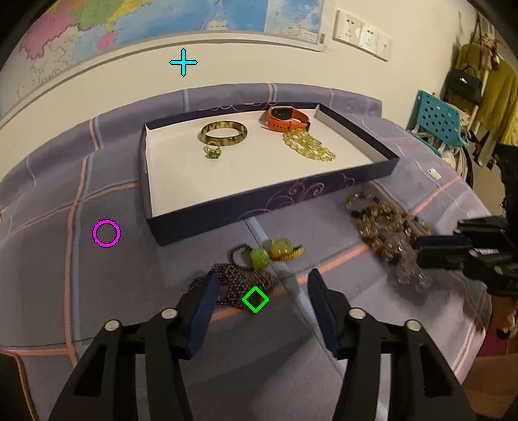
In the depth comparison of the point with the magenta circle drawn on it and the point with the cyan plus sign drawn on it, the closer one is the point with the magenta circle drawn on it.
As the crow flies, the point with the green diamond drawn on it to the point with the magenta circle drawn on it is 0.139 m.
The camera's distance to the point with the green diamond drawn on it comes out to 0.121 m.
